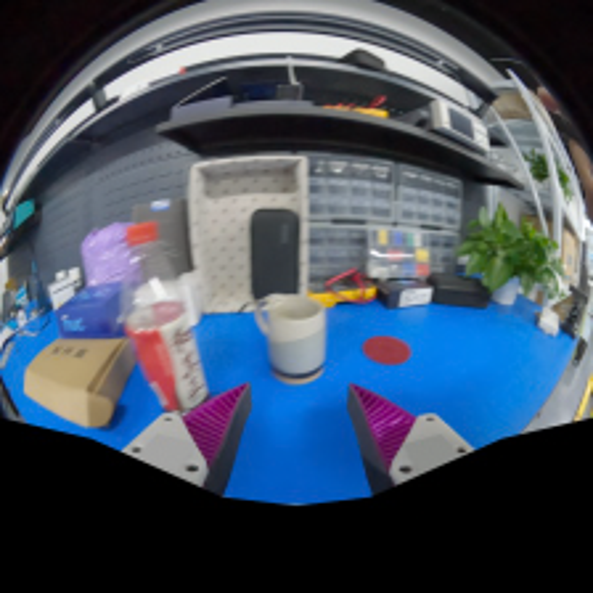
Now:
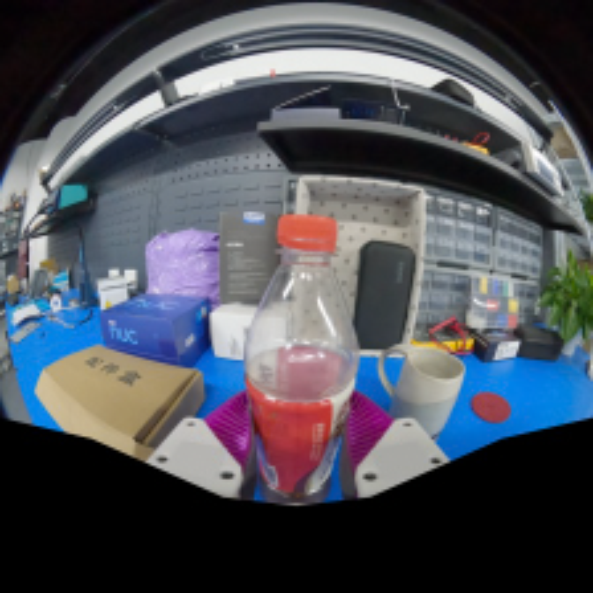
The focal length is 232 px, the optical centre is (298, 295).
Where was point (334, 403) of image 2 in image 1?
[163, 330]
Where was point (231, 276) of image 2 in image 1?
hidden
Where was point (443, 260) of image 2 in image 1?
[337, 218]
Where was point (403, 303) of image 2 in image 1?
[292, 260]
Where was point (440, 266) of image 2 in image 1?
[335, 223]
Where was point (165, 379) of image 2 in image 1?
[104, 348]
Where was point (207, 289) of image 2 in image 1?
[132, 273]
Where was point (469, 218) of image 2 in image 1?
[366, 176]
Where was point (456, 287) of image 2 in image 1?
[355, 241]
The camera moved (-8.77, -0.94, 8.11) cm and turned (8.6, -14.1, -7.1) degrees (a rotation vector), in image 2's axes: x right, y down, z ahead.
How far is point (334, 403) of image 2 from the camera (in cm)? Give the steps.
In image 1: (163, 330)
Lens distortion: too large to triangulate
Estimated depth: about 9.8 cm
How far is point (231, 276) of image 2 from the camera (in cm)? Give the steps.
In image 1: hidden, so can't triangulate
Estimated depth: about 46.8 cm
